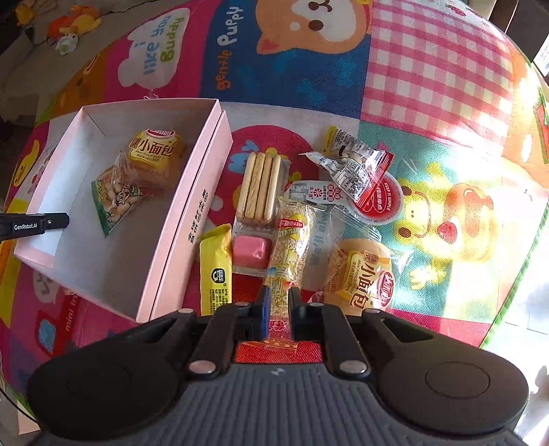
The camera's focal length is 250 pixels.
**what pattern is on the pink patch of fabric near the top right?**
pink and white checks

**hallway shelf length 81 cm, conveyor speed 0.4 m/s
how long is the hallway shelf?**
81 cm

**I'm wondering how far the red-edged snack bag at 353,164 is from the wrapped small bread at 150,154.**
~0.176 m

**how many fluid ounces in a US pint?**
16 fl oz

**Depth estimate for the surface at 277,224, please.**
~0.204 m

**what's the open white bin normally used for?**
It's used for holding or storing loose items.

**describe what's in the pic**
A black gripper over several wrapped snacks on a colorful cartoon-print fabric, next to a white bin with a couple more packets in it.

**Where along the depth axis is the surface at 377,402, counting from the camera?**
~0.044 m

